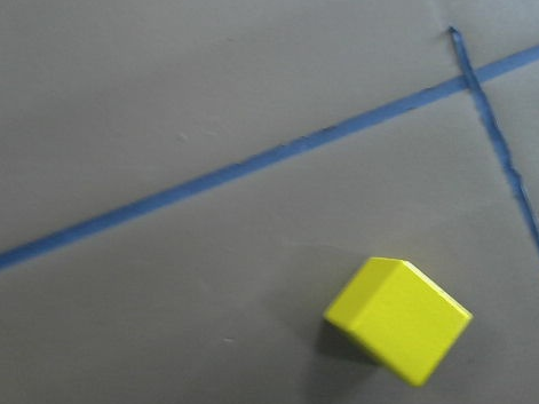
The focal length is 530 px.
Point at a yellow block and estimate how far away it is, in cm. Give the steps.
Location: (390, 308)
Edge pixels: (353, 278), (446, 353)
Size in pixels = √((446 - 353)² + (353 - 278)²) = 119 px
Real size ≈ 6.6 cm
Depth = focal length × real size / size in pixels = 530 × 6.6 / 119 = 29.4 cm
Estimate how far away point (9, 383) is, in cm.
31.5
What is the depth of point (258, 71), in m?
0.344
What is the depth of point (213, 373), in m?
0.324
